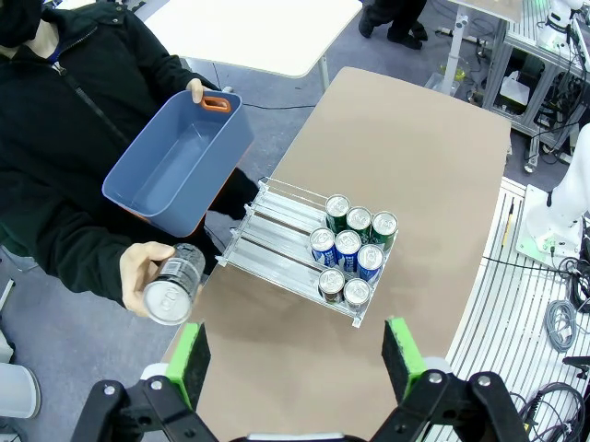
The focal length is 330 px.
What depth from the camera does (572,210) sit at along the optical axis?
2.118 feet

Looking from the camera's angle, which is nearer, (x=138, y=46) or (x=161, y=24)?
(x=138, y=46)

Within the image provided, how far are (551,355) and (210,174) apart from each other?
1.010m

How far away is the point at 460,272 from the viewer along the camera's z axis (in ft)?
2.360

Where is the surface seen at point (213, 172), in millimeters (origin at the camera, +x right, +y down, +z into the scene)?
(-152, -92, 590)

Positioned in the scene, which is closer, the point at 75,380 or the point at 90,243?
the point at 90,243

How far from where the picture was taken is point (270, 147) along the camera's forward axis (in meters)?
2.106

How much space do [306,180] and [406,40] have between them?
2.079 meters

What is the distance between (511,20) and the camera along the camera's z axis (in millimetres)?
1086

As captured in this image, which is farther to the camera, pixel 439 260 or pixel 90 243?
pixel 439 260

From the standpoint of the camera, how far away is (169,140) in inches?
26.56

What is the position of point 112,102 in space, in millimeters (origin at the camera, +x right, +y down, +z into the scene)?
(-389, -255, 595)

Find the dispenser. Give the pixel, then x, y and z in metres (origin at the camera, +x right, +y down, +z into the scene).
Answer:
(277, 216), at (-0.048, -0.016, 0.848)

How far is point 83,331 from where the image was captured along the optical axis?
1737 millimetres

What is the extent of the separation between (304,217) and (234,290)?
0.252 m

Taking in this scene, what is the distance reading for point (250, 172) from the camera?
2046 millimetres

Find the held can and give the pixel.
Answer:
(171, 286)

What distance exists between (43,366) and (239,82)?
2577 millimetres

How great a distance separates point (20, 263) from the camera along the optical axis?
195.8 cm
